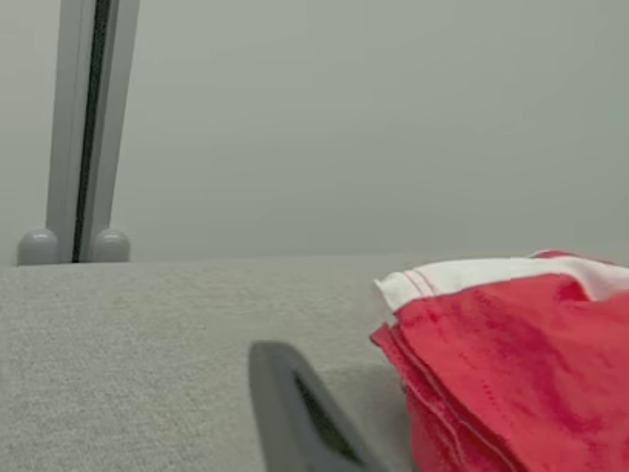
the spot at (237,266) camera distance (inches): 17.0
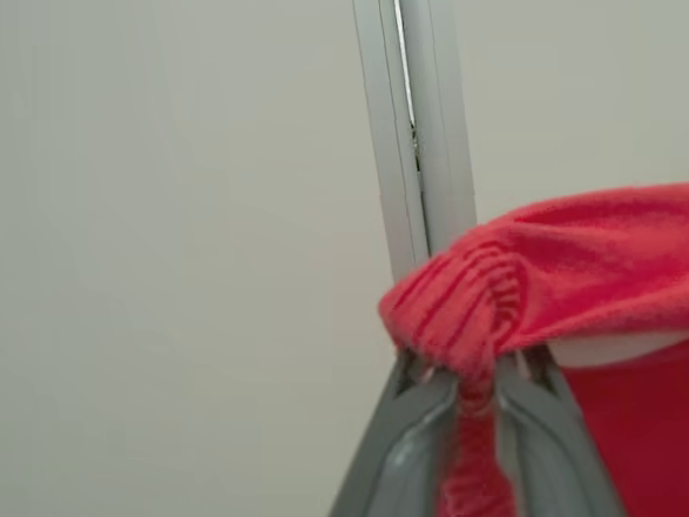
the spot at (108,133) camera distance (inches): 14.0
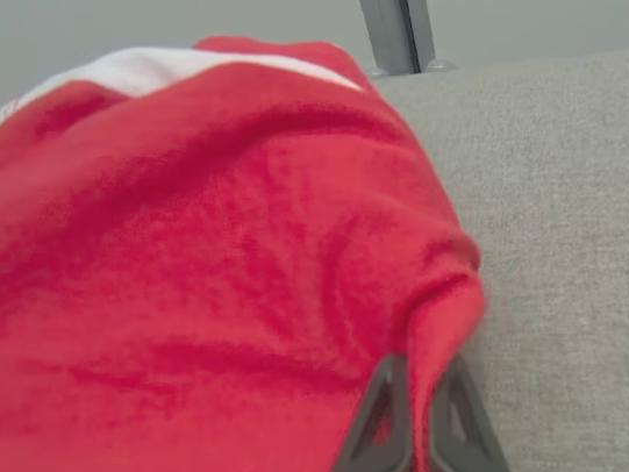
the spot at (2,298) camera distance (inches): 4.8
